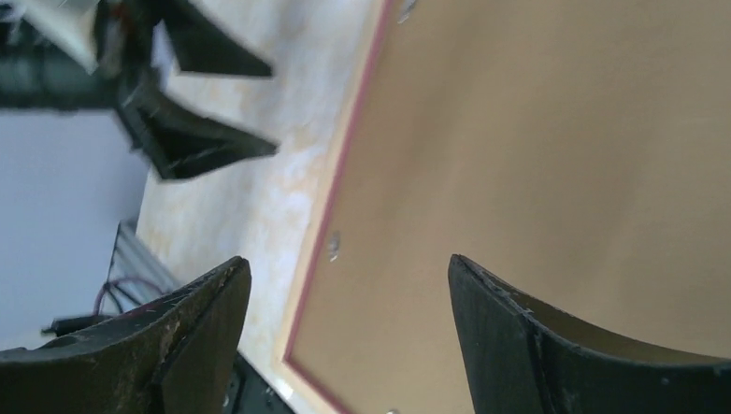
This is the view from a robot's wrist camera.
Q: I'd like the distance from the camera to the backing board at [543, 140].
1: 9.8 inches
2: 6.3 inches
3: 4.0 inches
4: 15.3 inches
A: 1
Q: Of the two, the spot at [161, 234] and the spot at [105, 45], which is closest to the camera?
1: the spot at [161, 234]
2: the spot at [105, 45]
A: 2
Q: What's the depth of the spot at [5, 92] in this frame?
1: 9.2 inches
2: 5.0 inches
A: 1
